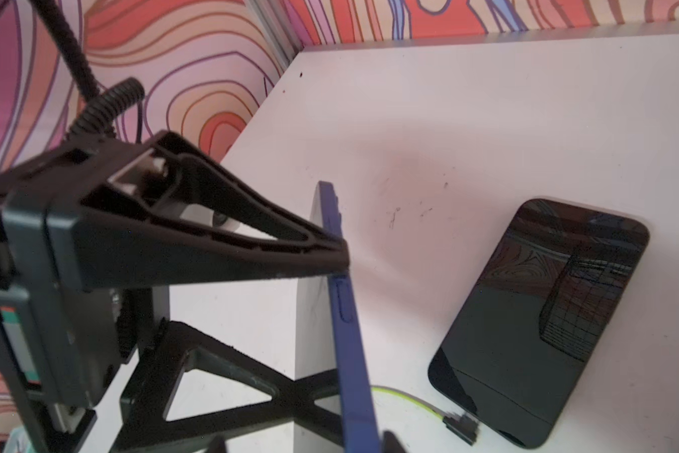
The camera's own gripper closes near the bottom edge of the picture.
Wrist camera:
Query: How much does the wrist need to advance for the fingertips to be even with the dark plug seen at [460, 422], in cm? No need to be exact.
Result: 9
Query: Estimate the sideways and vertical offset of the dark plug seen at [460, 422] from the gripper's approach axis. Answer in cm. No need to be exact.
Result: right by 10, down by 9
